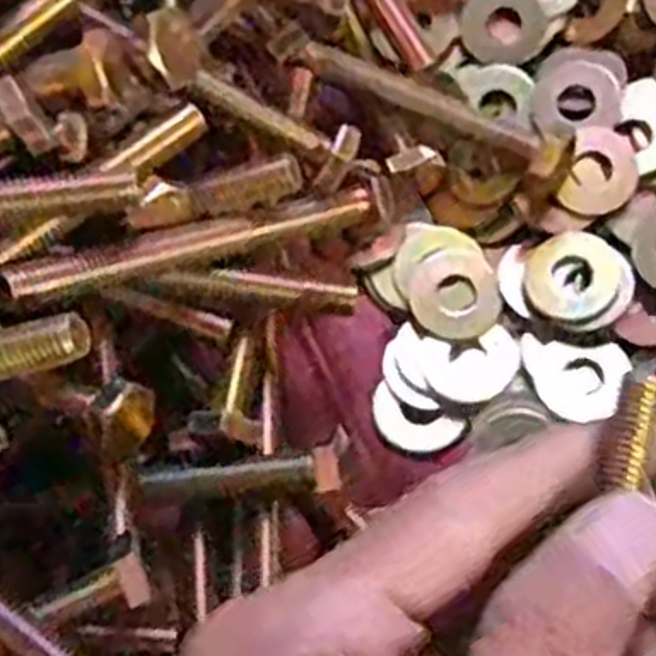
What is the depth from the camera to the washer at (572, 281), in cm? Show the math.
Opposite edges: (522, 281), (634, 281)
Real size parallel to the image plane ≈ 2.9 cm
Apparent size = 634 - 522 = 112 px
Focal length ≈ 1120 px
Depth = focal length × real size / apparent size = 1120 × 2.9 / 112 = 29.0 cm
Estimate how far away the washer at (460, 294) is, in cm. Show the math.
Opposite edges: (406, 299), (501, 299)
Real size parallel to the image plane ≈ 2.5 cm
Apparent size = 501 - 406 = 95 px
Depth = focal length × real size / apparent size = 1120 × 2.5 / 95 = 29.5 cm
